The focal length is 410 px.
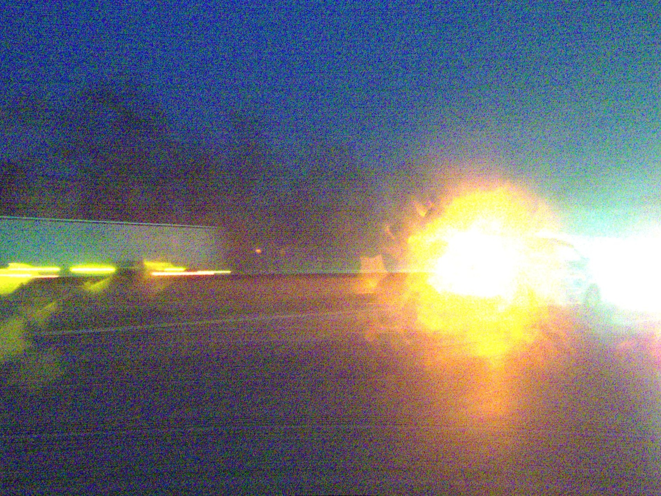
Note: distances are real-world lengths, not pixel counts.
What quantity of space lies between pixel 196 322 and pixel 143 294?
4.81ft

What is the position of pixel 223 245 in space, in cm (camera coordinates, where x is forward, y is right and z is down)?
(3007, -781, -16)

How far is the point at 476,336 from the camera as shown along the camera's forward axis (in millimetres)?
7215

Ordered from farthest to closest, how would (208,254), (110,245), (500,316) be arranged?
1. (208,254)
2. (110,245)
3. (500,316)

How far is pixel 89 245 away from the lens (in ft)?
84.9

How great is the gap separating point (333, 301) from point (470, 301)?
362 centimetres

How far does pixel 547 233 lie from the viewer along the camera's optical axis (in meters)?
36.9

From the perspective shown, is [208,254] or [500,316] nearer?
[500,316]

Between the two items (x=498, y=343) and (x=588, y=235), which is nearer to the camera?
(x=498, y=343)

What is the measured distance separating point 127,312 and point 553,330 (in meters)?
8.53

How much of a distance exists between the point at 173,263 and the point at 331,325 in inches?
906

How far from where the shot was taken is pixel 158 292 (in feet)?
29.4

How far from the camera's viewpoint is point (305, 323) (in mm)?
7958

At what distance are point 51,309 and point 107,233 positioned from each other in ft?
67.8

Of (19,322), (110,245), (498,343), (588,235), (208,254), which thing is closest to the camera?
(498,343)

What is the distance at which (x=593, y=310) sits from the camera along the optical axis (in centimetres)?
1075

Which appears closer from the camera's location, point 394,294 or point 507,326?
point 507,326

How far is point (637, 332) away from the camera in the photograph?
25.7 ft

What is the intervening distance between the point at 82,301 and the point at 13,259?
20627 mm

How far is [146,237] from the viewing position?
1084 inches

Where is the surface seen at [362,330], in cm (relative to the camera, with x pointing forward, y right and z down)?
(731, 58, 144)

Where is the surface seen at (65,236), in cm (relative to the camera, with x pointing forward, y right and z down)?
(2525, -1616, -67)

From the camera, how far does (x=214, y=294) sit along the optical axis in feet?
31.1
